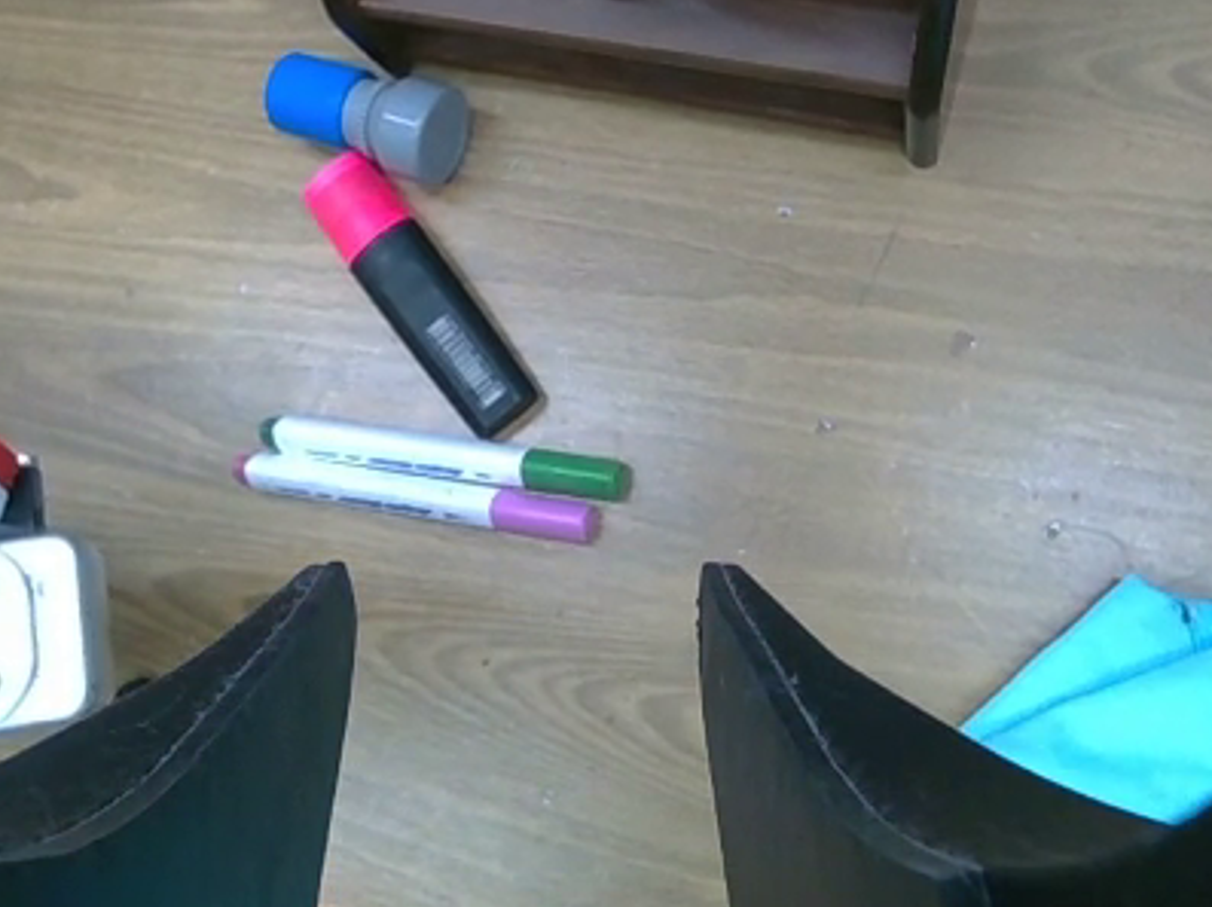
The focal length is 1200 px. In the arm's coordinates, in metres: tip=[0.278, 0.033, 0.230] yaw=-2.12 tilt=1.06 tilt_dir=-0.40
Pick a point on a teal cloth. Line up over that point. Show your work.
Teal cloth: at (1167, 703)
Spot straight below the gripper: (751, 617)
Error right in the image ≈ 0.108 m
Error up in the image ≈ -0.024 m
Image right, in the arm's axes = (cos(yaw), sin(yaw)) = (cos(-2.12), sin(-2.12)) = (-0.522, -0.853)
Image up, in the arm's axes = (-sin(yaw), cos(yaw)) = (0.853, -0.522)
Move = error right × image right + error up × image up = 0.108 × (-0.522, -0.853) + (-0.024) × (0.853, -0.522) = (-0.077, -0.080) m
Goal = tip + move = (0.278, 0.033) + (-0.077, -0.080) = (0.201, -0.047) m
Length of the move = √((-0.077)² + (-0.080)²) = 0.111 m
Lined up already (within 0.02 m)? 0.111 ≥ 0.02, so no
